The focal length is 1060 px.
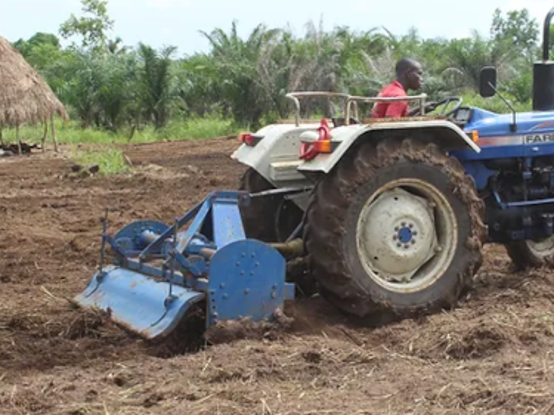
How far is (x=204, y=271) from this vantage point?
602cm

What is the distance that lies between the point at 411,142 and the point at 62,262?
407 cm

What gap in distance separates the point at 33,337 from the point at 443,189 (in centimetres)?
266

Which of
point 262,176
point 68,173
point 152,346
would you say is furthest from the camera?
point 68,173

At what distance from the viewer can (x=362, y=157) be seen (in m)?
6.28

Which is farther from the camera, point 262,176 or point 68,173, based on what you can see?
point 68,173

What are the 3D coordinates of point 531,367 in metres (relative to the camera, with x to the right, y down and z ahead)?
(1.25, 0.79, 5.18)

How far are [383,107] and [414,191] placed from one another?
79 centimetres

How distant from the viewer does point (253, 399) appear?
476cm

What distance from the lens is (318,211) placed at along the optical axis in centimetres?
622

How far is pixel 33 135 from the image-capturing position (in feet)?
105

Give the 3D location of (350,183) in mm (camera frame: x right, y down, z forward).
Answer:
(435, -139, 6219)

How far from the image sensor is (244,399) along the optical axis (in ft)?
15.6

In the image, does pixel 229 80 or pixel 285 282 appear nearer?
pixel 285 282

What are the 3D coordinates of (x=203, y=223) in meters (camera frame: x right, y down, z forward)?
(-0.45, 0.10, 6.52)

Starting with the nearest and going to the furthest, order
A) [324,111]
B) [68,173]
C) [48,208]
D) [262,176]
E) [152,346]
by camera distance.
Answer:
1. [152,346]
2. [262,176]
3. [48,208]
4. [68,173]
5. [324,111]

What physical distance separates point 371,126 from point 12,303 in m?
2.97

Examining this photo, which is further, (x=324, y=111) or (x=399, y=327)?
(x=324, y=111)

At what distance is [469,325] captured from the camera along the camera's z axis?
5951 millimetres

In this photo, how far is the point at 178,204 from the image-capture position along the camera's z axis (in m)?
13.0

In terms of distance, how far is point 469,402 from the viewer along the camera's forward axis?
4688mm

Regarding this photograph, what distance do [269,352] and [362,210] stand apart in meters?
1.19

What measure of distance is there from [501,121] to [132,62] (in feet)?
86.0
